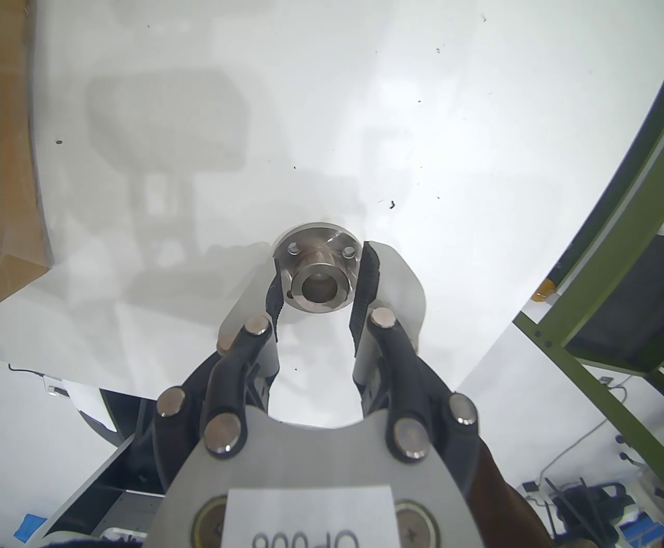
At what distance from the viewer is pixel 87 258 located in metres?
0.14

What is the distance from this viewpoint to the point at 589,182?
0.418ft

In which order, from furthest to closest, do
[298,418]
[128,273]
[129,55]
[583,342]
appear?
1. [583,342]
2. [298,418]
3. [128,273]
4. [129,55]

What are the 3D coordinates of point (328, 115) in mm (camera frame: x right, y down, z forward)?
(2, -69, 111)

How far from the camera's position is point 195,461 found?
0.179 feet

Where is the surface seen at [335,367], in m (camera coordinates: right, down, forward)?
(0.009, 0.076, 0.187)

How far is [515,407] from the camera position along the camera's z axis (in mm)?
1246

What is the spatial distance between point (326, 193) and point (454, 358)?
15.9cm

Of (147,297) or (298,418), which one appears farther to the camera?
(298,418)

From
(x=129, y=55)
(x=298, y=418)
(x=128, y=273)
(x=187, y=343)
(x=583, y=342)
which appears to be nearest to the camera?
(x=129, y=55)

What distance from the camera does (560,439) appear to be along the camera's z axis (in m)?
1.42

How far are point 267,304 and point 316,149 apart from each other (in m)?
0.08

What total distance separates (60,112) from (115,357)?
16.0 cm

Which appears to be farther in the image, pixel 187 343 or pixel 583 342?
pixel 583 342

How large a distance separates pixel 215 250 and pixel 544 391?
1.76m

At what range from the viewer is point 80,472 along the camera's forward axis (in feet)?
4.30

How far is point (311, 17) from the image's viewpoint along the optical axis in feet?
0.31

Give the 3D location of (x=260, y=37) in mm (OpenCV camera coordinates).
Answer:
(-25, -94, 97)

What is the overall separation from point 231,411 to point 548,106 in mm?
182

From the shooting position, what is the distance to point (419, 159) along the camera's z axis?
4.75 inches

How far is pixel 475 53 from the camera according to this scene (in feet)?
0.33

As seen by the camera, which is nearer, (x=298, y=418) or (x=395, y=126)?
(x=395, y=126)

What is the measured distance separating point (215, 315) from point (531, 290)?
0.21 meters
